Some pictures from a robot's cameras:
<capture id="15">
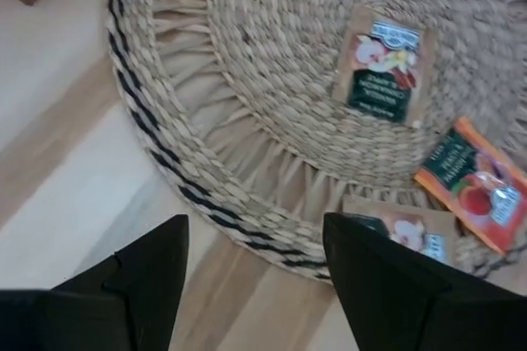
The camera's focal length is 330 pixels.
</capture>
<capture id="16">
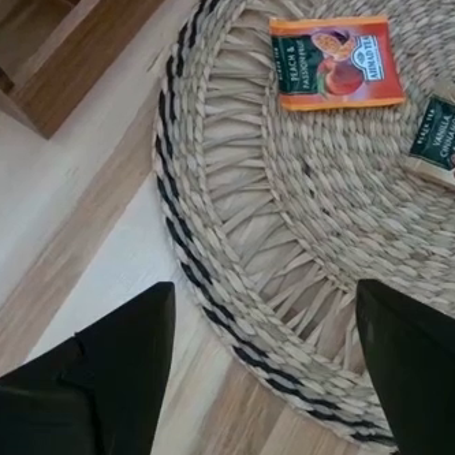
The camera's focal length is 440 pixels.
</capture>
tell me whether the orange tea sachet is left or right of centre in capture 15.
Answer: Right.
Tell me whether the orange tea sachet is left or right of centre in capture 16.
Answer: Right.
